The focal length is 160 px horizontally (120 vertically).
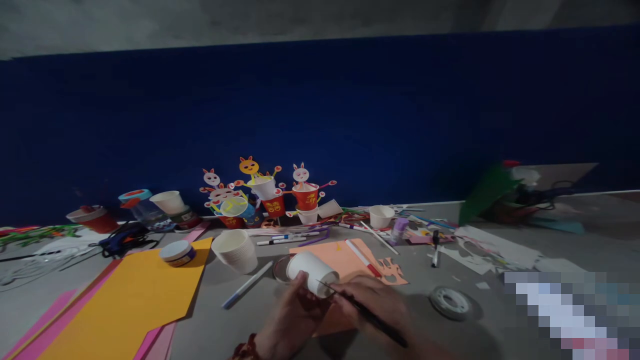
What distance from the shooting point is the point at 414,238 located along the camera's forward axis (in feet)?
1.419

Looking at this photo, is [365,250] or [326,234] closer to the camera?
[365,250]

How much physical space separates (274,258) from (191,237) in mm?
302

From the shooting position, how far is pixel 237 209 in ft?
1.432

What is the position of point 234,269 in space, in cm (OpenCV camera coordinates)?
(-17.3, 25.1, 34.4)

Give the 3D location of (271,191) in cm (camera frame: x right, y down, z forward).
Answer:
(-11.8, 3.6, 44.4)

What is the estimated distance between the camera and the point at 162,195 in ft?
1.579

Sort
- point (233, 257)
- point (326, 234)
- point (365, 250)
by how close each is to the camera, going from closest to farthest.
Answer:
point (233, 257) → point (365, 250) → point (326, 234)

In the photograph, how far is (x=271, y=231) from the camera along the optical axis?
495mm

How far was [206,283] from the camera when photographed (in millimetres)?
352

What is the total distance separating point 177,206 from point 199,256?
211 mm

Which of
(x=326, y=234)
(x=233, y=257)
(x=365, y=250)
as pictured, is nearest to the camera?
(x=233, y=257)

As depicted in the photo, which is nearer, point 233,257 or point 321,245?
point 233,257

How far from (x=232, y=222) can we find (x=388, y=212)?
0.492 metres

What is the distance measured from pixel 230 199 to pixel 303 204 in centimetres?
19.0

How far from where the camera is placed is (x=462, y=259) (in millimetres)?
373

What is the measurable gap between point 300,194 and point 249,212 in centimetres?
15.6

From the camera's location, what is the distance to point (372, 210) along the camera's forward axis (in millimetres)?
494

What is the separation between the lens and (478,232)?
0.442 m

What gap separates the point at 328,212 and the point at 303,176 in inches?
7.08

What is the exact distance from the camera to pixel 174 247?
0.396 metres

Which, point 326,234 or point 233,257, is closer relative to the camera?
point 233,257

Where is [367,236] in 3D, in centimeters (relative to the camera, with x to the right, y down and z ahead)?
(14.9, 20.7, 45.2)
